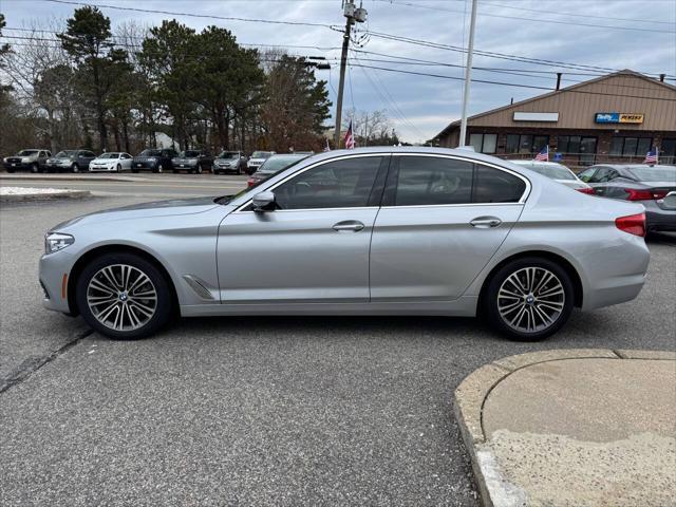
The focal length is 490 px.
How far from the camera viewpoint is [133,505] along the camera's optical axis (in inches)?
87.2

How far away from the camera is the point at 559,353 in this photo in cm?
362

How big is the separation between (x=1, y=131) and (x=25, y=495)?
47.1 meters

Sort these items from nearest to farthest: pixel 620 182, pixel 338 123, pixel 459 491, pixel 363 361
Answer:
pixel 459 491 → pixel 363 361 → pixel 620 182 → pixel 338 123

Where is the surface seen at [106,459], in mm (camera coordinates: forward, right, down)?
(2523, -1195, 1064)

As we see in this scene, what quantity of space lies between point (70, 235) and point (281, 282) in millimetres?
1776

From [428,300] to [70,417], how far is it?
2688 mm

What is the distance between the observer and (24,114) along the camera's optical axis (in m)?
40.4

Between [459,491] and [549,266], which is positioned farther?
[549,266]

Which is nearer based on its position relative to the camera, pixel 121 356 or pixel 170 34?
pixel 121 356

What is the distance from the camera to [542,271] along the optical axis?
405cm

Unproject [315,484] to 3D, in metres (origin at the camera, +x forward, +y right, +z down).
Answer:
(2.36, -0.11, 1.11)

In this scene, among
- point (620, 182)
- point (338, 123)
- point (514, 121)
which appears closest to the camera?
point (620, 182)

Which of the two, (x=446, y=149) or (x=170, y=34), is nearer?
(x=446, y=149)

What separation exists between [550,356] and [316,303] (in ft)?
5.99

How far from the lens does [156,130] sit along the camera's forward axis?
47594mm

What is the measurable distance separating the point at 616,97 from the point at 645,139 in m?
4.67

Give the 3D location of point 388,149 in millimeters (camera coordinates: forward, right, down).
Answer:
(4273, 438, -908)

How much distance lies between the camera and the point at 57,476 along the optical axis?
2.39 m

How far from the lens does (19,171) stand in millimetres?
35594

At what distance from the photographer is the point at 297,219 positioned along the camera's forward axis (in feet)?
13.0

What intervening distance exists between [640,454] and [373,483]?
136 centimetres

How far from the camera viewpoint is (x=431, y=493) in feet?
7.56
